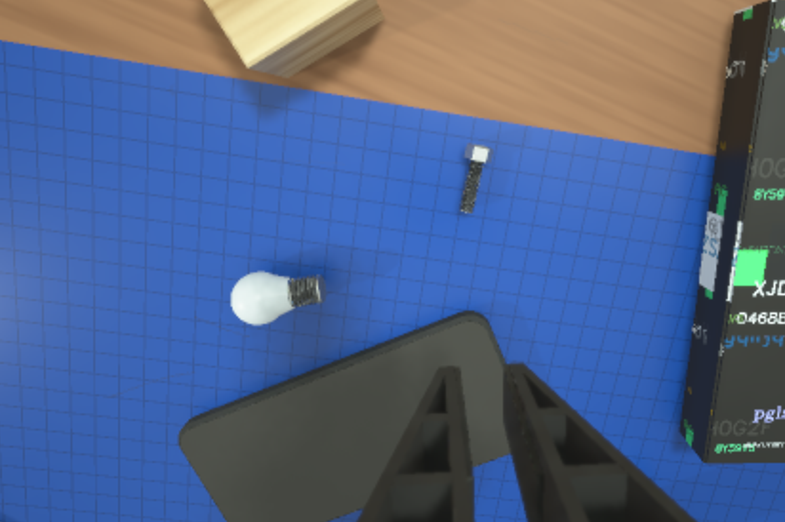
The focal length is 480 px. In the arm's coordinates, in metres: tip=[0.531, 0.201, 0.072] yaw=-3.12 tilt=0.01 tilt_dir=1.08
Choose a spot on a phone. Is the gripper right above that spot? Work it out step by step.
Phone: at (340, 429)
Going straight down, the gripper lands at: (459, 268)
Offset right in the image ≈ -0.053 m
Offset up in the image ≈ -0.069 m
Image right, in the arm's axes = (cos(yaw), sin(yaw)) = (cos(-3.12), sin(-3.12)) = (-1.000, -0.022)
Image up, in the arm's axes = (-sin(yaw), cos(yaw)) = (0.022, -1.000)
Move = offset right · image right + offset up · image up = -0.053 · (-1.000, -0.022) + (-0.069) · (0.022, -1.000) = (0.051, 0.070) m
Target = tip + move = (0.531, 0.201) + (0.051, 0.070) = (0.582, 0.271) m
Length of the move = √(0.051² + 0.070²) = 0.087 m
Lined up (within 0.02 m)? 0.087 ≥ 0.02, so no
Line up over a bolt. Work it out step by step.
Bolt: at (473, 174)
Going straight down, the gripper lands at: (459, 268)
Offset right in the image ≈ 0.006 m
Offset up in the image ≈ 0.040 m
Image right, in the arm's axes = (cos(yaw), sin(yaw)) = (cos(-3.12), sin(-3.12)) = (-1.000, -0.022)
Image up, in the arm's axes = (-sin(yaw), cos(yaw)) = (0.022, -1.000)
Move = offset right · image right + offset up · image up = 0.006 · (-1.000, -0.022) + 0.040 · (0.022, -1.000) = (-0.005, -0.040) m
Target = tip + move = (0.531, 0.201) + (-0.005, -0.040) = (0.526, 0.161) m
Length of the move = √((-0.005)² + (-0.040)²) = 0.040 m
Lined up to begin with (within 0.02 m)? 0.040 ≥ 0.02, so no
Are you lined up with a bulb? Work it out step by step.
Bulb: at (275, 296)
Going straight down, the gripper lands at: (459, 268)
Offset right in the image ≈ -0.071 m
Offset up in the image ≈ -0.002 m
Image right, in the arm's axes = (cos(yaw), sin(yaw)) = (cos(-3.12), sin(-3.12)) = (-1.000, -0.022)
Image up, in the arm's axes = (-sin(yaw), cos(yaw)) = (0.022, -1.000)
Move = offset right · image right + offset up · image up = -0.071 · (-1.000, -0.022) + (-0.002) · (0.022, -1.000) = (0.071, 0.004) m
Target = tip + move = (0.531, 0.201) + (0.071, 0.004) = (0.602, 0.205) m
Length of the move = √(0.071² + 0.004²) = 0.071 m
Lined up (within 0.02 m)? 0.071 ≥ 0.02, so no
